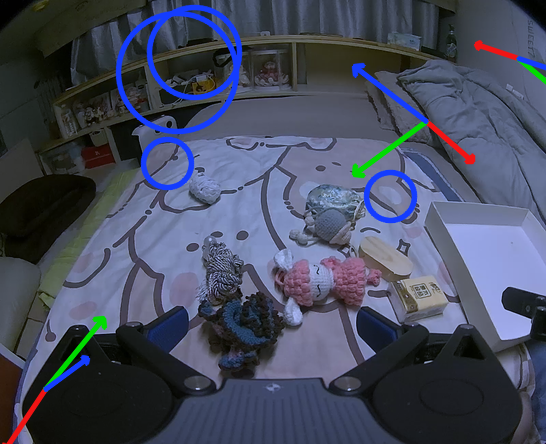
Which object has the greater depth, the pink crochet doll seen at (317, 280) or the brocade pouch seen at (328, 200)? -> The brocade pouch
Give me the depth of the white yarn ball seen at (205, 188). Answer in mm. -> About 451 millimeters
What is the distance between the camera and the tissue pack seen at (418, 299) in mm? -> About 278 millimeters
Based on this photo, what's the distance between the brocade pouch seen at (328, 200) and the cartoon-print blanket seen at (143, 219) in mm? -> About 341 millimeters
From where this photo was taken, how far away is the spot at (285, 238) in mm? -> About 398 millimeters
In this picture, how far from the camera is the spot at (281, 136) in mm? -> About 669 millimeters
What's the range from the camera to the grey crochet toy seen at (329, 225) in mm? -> About 368 millimeters
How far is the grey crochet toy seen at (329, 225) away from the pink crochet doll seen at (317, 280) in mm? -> About 111 millimeters
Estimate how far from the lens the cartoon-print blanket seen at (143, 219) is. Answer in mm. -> About 434 millimeters
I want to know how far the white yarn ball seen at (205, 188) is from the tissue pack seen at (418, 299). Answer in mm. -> About 395 millimeters
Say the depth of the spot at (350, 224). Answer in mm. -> About 379 millimeters
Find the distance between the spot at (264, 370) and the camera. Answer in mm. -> About 252 millimeters
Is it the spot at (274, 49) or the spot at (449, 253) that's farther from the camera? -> The spot at (274, 49)
